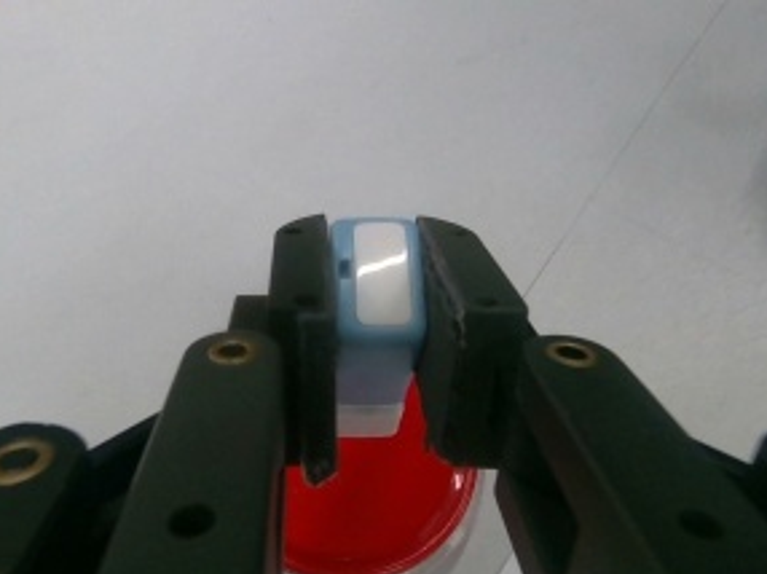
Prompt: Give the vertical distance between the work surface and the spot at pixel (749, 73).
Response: Roughly 0.0 centimeters

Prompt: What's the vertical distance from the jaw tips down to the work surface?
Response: Roughly 8.3 centimeters

